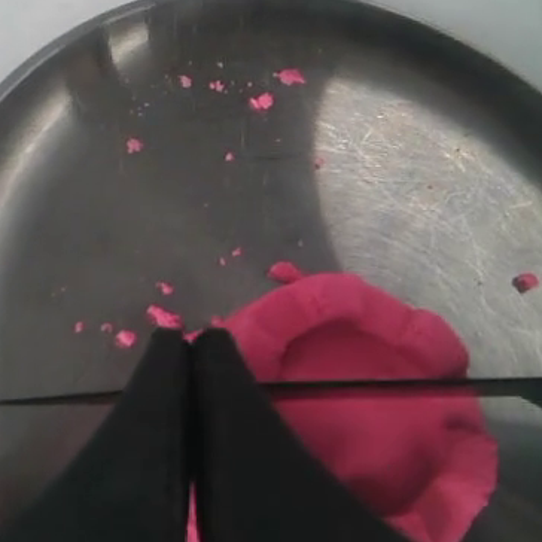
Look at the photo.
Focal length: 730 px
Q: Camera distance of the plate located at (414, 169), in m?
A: About 0.255 m.
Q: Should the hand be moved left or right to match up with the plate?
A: Right.
